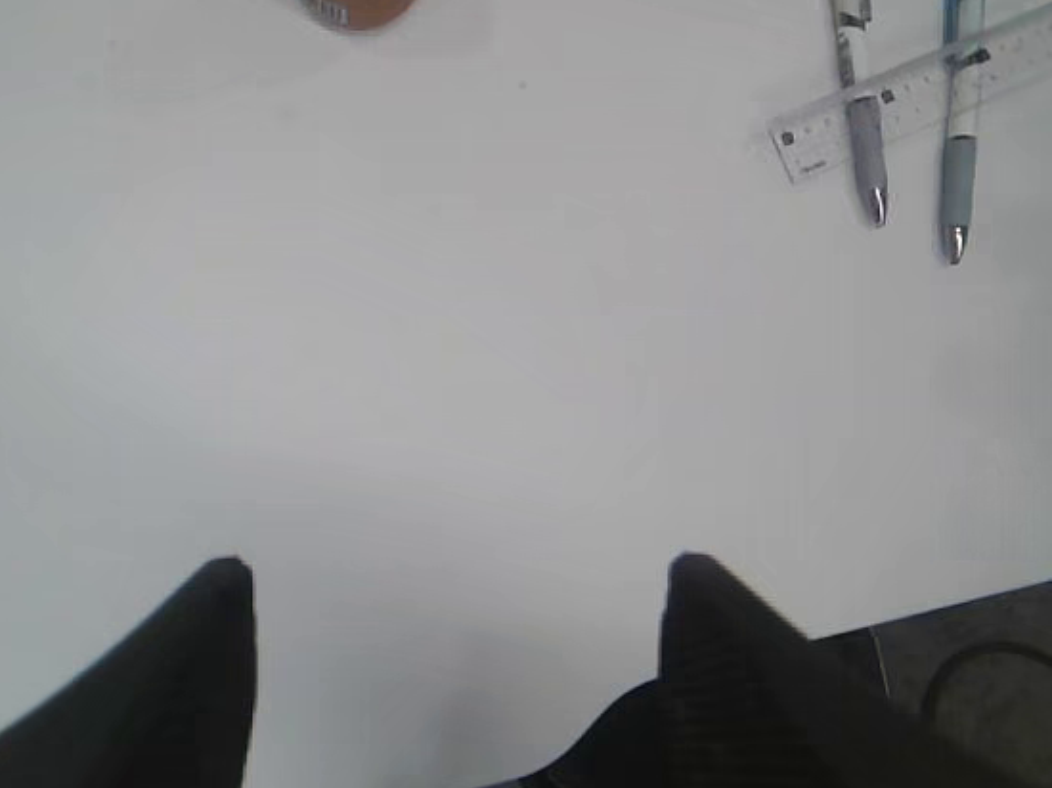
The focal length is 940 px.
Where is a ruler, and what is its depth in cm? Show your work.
Position in the image: (1007, 58)
Opposite edges: (907, 64), (934, 125)
Span in the image = sqrt((934 - 907)^2 + (125 - 64)^2) = 67 px
Physical span: about 3.0 cm
Depth = focal length * physical span / span in the image = 940 * 3.0 / 67 = 42.1 cm
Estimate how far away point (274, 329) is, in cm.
38.5
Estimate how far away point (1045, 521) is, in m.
0.413
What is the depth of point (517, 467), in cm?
39.1
